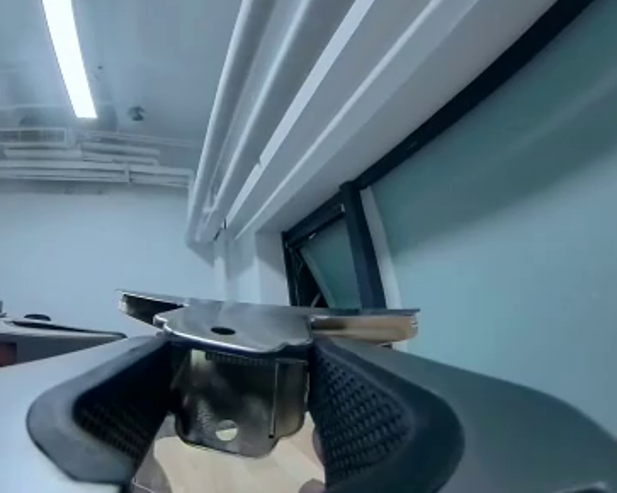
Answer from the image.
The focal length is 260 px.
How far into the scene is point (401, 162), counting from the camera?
127.5 cm
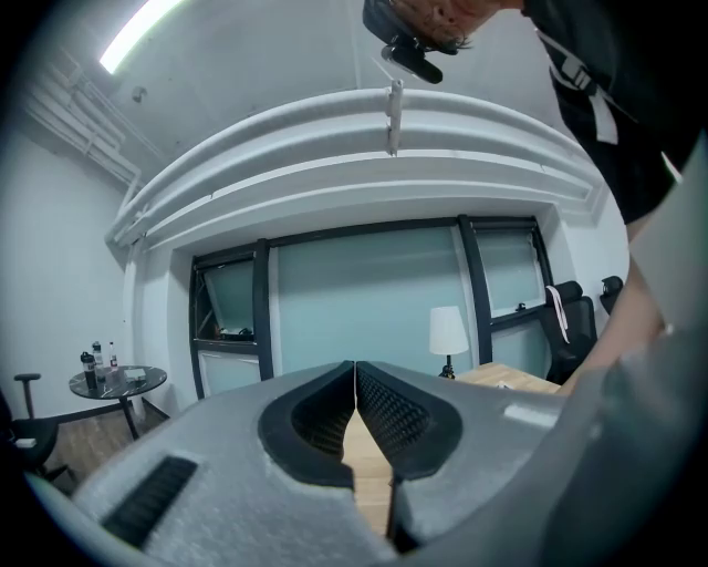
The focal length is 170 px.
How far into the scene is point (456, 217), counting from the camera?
123.1 cm
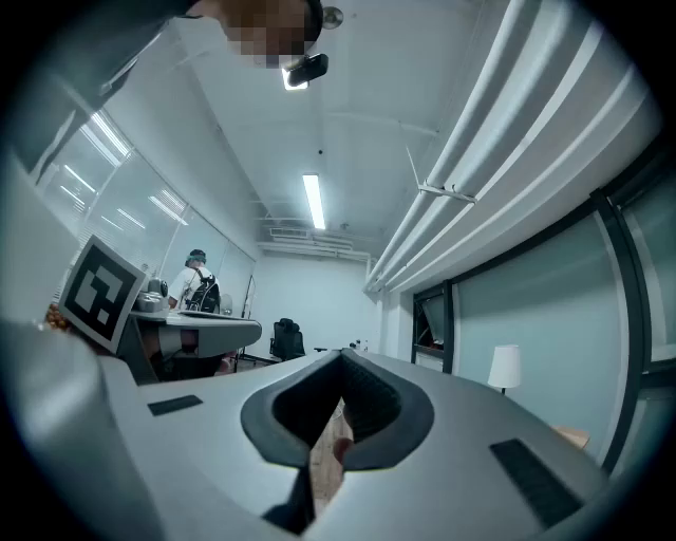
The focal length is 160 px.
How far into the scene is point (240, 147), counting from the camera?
195.7 cm
